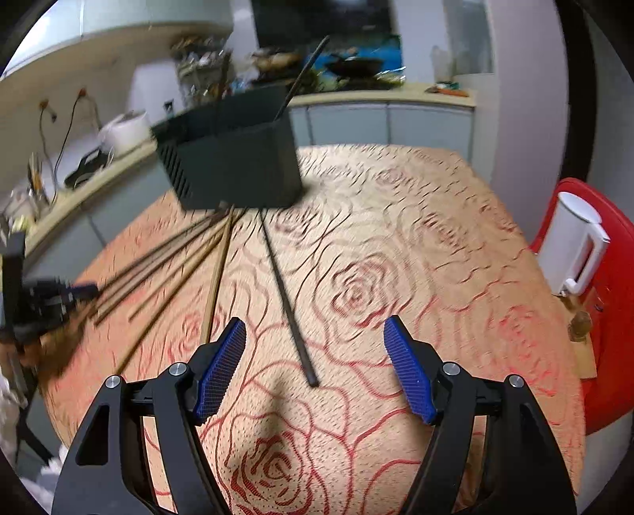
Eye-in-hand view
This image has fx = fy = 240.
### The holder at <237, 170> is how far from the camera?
About 0.288 m.

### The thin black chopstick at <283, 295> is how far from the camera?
About 0.201 m.

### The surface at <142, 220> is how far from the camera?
About 0.390 m.

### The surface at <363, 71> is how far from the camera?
About 0.924 m.

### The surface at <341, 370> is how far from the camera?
About 0.145 m.

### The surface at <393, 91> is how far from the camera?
About 0.826 m.

